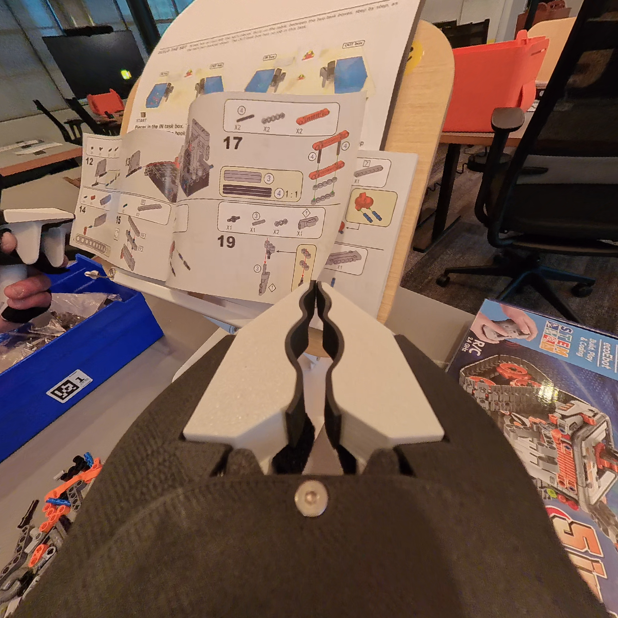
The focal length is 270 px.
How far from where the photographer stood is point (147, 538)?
0.045 meters

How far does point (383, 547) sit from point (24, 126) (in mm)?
7896

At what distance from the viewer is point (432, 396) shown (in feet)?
0.238

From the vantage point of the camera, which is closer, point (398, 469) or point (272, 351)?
point (398, 469)

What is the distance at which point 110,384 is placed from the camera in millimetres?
406

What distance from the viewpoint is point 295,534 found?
4.5cm

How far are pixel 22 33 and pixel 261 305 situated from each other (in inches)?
317.56

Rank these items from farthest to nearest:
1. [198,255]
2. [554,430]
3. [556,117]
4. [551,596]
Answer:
[556,117] → [554,430] → [198,255] → [551,596]

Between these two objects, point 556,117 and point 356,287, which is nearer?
point 356,287

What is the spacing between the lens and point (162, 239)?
24.3 cm

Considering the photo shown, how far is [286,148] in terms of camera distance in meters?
0.169

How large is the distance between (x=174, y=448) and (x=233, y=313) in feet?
0.496

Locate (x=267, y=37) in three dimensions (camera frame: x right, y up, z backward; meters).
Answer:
(-0.034, 0.228, -0.232)

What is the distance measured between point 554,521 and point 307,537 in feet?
0.802

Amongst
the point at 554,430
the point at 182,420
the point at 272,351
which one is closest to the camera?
the point at 182,420

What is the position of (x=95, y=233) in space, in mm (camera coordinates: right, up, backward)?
(-224, 79, -293)

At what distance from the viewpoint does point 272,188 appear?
0.176 meters

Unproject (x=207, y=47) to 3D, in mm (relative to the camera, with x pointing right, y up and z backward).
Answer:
(-96, 249, -263)

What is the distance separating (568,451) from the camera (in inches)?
8.37

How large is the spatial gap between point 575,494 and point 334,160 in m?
0.286

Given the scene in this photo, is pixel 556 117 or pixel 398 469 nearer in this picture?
pixel 398 469

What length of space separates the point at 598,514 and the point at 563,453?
39 millimetres

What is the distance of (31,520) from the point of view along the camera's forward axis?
290 mm
